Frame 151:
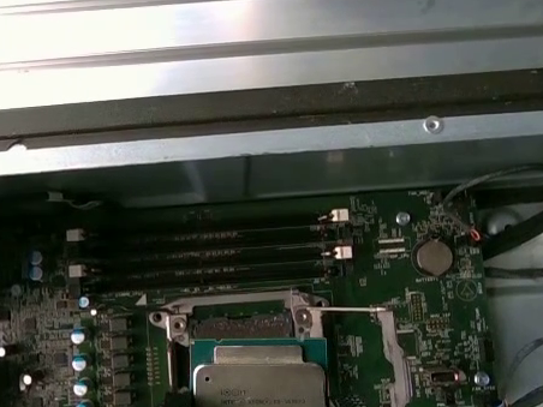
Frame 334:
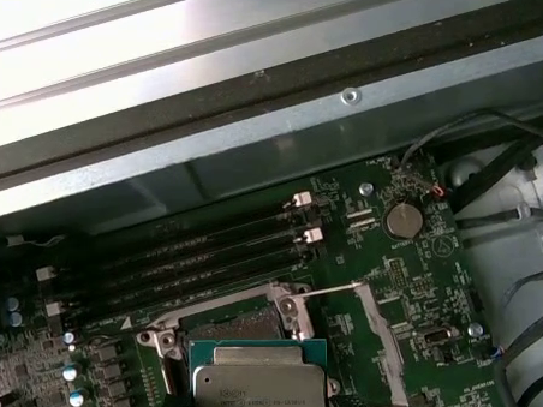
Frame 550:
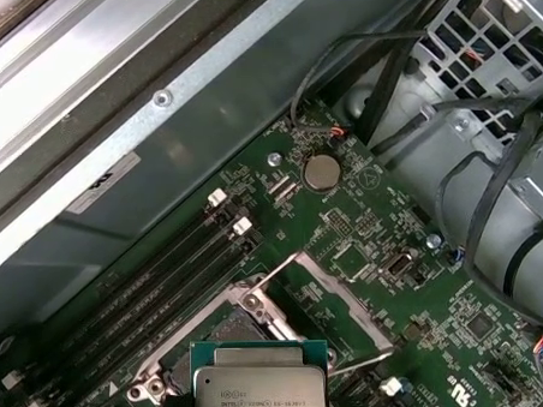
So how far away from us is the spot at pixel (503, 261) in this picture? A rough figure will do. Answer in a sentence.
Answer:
Measured from the camera, the spot at pixel (503, 261) is 0.28 metres away.
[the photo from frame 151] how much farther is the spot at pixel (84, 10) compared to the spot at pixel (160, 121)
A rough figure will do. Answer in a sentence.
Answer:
How much farther the spot at pixel (84, 10) is than the spot at pixel (160, 121) from the camera: 0.17 metres.
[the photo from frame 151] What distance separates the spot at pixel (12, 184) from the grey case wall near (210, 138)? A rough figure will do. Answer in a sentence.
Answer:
As the crow flies, the spot at pixel (12, 184) to the grey case wall near (210, 138) is 0.12 metres.
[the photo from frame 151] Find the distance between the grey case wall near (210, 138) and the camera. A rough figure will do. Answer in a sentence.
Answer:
The photo places the grey case wall near (210, 138) at a depth of 0.13 metres.
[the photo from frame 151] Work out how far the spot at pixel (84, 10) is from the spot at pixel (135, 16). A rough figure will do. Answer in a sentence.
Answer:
The actual distance between the spot at pixel (84, 10) and the spot at pixel (135, 16) is close to 0.03 metres.
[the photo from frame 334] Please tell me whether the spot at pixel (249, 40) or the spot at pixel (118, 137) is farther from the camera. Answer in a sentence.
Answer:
Comparing the spot at pixel (249, 40) with the spot at pixel (118, 137), the object at greater depth is the spot at pixel (249, 40).
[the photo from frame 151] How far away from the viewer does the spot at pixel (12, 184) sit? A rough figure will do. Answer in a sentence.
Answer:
Looking through the camera, the spot at pixel (12, 184) is about 0.20 metres away.
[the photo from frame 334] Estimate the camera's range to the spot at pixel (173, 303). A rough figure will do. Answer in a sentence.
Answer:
The camera is separated from the spot at pixel (173, 303) by 0.27 metres.
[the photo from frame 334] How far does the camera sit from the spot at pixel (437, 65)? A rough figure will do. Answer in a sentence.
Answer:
From the lens, the spot at pixel (437, 65) is about 0.13 metres away.
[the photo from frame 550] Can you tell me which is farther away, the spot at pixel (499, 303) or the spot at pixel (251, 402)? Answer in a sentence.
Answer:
Measured from the camera, the farther of the spot at pixel (499, 303) and the spot at pixel (251, 402) is the spot at pixel (499, 303).
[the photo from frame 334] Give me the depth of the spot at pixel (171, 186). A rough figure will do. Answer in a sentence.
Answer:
The camera is separated from the spot at pixel (171, 186) by 0.21 metres.
